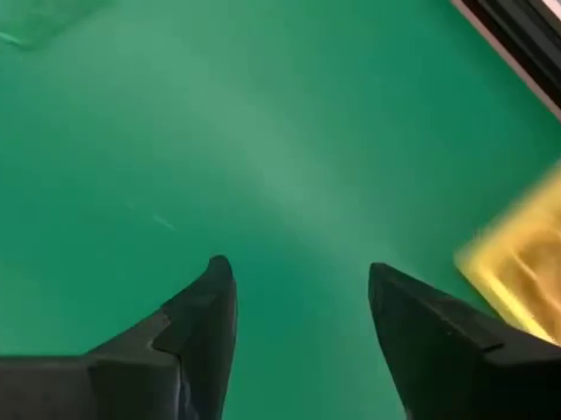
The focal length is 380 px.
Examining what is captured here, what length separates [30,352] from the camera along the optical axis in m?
0.216

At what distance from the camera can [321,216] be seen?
0.738ft

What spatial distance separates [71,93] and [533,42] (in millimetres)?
280

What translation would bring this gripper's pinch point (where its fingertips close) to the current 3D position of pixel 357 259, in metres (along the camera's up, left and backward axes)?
(-0.010, -0.037, -0.113)

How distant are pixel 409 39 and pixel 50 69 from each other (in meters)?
0.226

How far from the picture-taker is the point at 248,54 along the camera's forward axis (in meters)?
0.236

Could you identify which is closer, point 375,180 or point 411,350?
point 411,350

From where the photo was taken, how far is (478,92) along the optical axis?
0.234m

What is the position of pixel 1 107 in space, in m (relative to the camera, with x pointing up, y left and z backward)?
(0.064, 0.174, -0.231)

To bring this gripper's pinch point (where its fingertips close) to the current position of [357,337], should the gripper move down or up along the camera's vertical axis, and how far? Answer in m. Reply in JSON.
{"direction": "down", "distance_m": 0.054}

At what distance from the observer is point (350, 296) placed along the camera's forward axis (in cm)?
22.0

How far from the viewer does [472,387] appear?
2.46 inches

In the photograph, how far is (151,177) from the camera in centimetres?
22.7

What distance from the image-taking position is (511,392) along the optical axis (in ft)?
0.178

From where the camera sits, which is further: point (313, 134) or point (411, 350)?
point (313, 134)

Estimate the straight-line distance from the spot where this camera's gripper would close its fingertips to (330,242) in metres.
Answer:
0.116

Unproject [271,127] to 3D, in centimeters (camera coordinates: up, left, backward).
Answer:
(5.0, 0.5, -23.1)

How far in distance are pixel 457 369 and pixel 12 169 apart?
25.8cm

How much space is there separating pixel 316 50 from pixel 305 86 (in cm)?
2.4

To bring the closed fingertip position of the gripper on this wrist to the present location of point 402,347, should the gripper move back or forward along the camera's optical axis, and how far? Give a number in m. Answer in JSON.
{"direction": "back", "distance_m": 0.024}

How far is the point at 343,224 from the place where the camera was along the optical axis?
22.5 cm

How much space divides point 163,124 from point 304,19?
0.110 meters

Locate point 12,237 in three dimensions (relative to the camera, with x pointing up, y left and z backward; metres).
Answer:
(-0.017, 0.161, -0.222)

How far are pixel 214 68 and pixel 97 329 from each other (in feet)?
0.563

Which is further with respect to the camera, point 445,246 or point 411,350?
point 445,246
